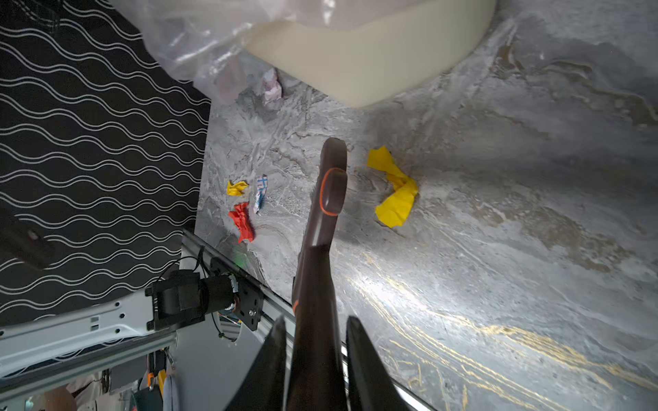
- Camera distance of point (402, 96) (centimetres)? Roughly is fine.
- Depth: 28 centimetres.
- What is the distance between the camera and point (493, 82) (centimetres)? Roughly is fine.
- Approximately 22 centimetres.
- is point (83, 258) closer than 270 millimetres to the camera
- nope
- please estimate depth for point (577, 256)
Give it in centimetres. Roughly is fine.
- 18 centimetres from the camera.
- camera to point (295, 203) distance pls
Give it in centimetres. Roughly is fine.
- Estimated at 39 centimetres.
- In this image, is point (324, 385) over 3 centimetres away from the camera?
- yep
